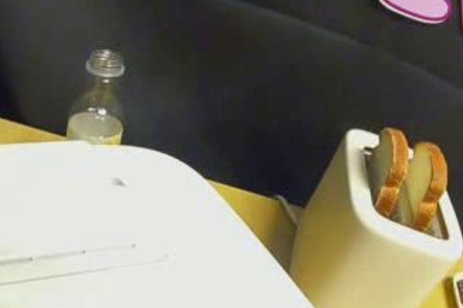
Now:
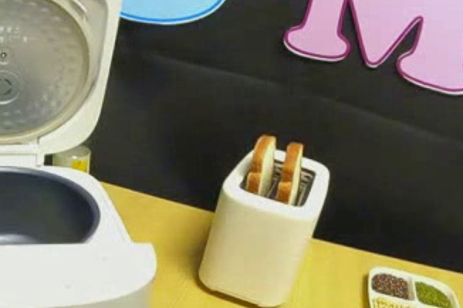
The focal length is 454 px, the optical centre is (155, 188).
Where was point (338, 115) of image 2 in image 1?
[424, 87]
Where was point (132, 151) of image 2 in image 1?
[160, 110]
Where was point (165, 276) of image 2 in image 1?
hidden
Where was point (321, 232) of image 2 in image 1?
hidden
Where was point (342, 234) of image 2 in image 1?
hidden
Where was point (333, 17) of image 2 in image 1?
out of view
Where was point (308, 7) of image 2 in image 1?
out of view
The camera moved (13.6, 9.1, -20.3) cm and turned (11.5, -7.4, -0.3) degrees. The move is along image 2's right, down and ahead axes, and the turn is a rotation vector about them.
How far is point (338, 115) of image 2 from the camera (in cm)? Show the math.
In image 1: (424, 87)
Lens distortion: too large to triangulate
Depth by eye ≈ 69.1 cm
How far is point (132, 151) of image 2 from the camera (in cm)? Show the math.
In image 1: (160, 110)
Lens distortion: too large to triangulate
Depth by eye ≈ 80.9 cm
